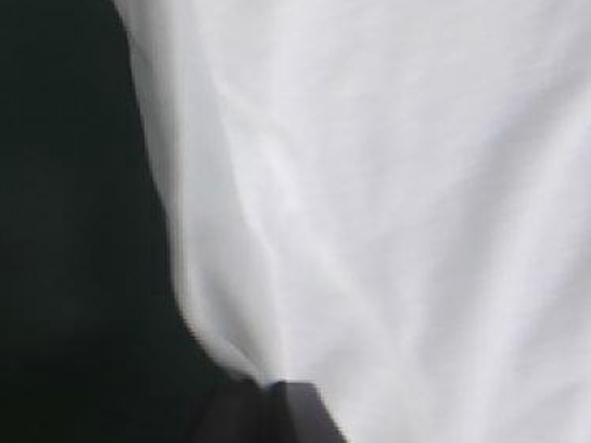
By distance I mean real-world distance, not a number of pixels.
1. Give an estimate of the distance between point (x=121, y=440) and point (x=429, y=210). A rough figure will do. Don't use digits.
Ten centimetres.
2. How far does point (x=158, y=350) lie from the point of view of this shot? A rough figure will do. Don't use digits.
Nineteen centimetres.
3. How much is the distance from point (x=100, y=61) to point (x=486, y=202)? A rough figure will do. Don't use digits.
Eleven centimetres.
